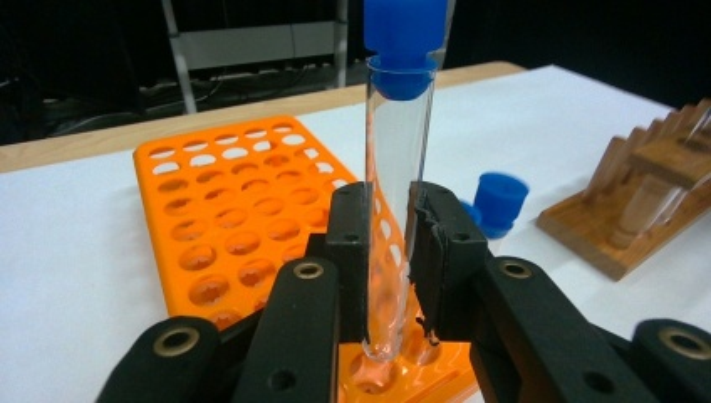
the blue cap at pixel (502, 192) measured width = 1.4 centimetres
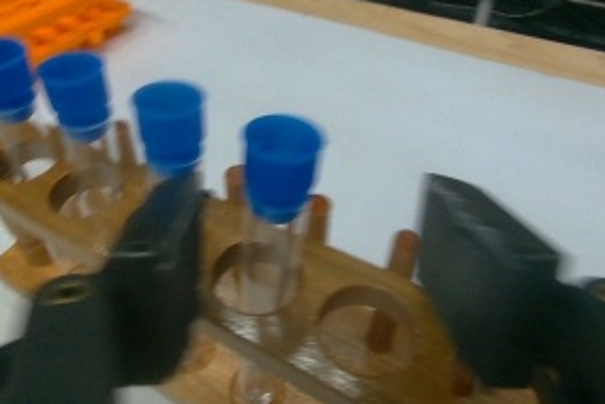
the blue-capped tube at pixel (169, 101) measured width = 1.4 centimetres
